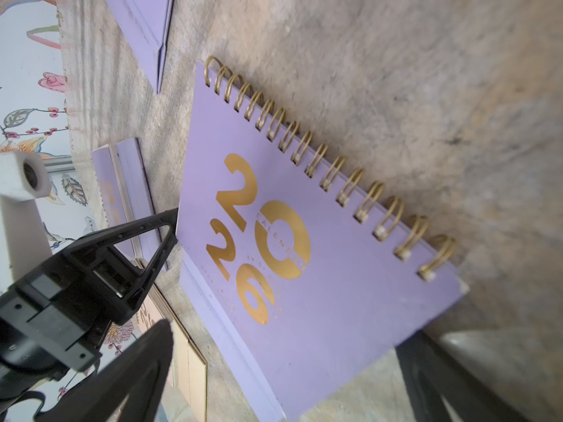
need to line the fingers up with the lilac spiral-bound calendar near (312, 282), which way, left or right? right
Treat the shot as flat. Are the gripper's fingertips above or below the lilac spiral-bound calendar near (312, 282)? below
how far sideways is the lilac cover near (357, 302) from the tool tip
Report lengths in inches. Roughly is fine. 1 inch right
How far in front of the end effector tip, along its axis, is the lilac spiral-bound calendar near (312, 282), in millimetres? about 15 millimetres
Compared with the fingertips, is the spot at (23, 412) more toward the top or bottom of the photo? bottom
